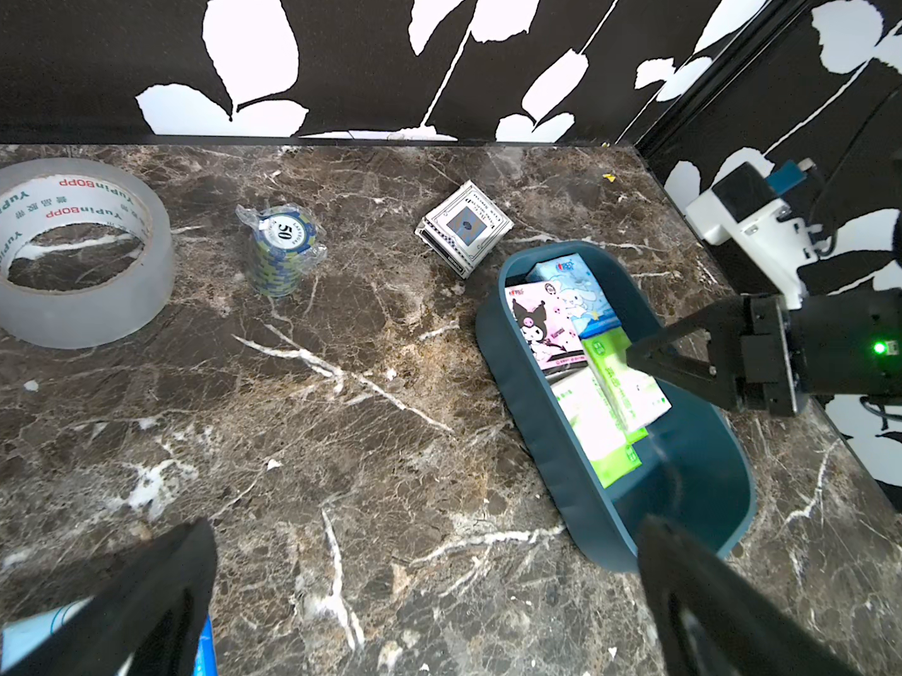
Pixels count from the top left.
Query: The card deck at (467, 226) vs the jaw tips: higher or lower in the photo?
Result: higher
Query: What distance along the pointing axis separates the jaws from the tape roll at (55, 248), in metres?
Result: 0.20m
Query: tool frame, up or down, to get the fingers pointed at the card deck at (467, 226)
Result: down
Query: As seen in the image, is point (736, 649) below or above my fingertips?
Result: below
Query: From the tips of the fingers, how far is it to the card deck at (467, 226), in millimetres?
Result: 341mm
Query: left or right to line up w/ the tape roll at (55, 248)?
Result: left
